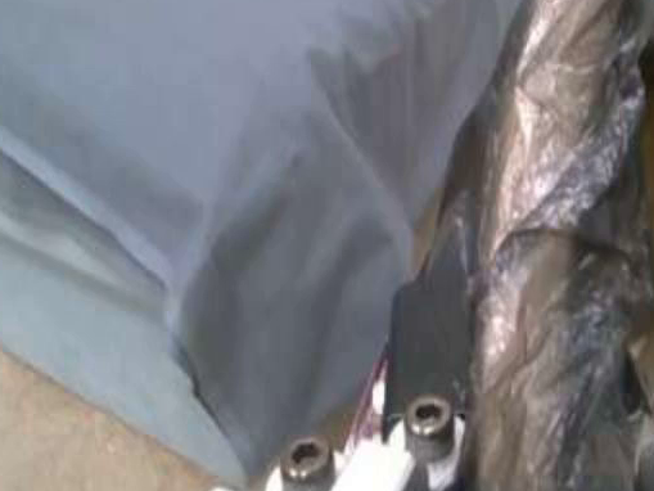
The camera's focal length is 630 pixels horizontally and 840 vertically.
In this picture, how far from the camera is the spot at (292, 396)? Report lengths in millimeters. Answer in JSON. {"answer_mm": 397}
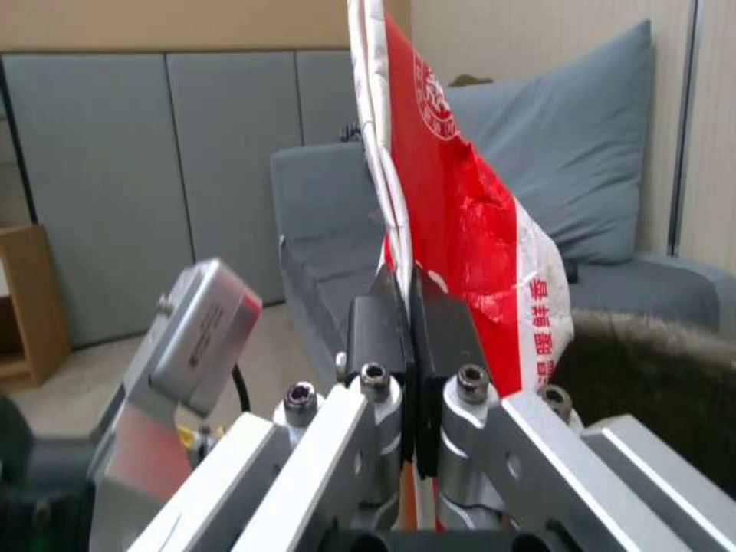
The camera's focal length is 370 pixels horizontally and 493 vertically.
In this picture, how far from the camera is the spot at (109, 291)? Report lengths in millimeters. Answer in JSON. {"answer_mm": 1579}
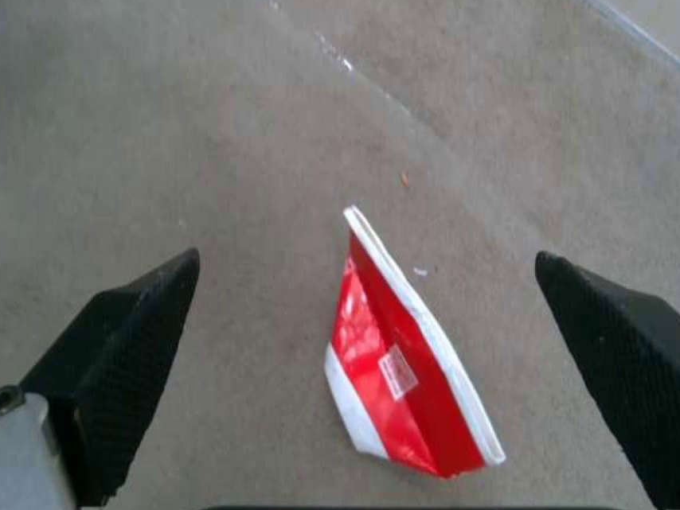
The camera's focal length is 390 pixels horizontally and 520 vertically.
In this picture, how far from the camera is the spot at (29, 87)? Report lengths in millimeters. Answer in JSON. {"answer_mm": 308}
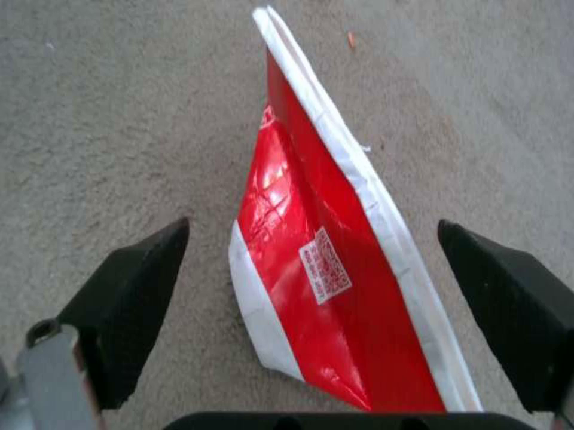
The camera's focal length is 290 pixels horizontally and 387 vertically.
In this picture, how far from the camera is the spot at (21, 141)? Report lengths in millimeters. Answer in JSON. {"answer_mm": 142}
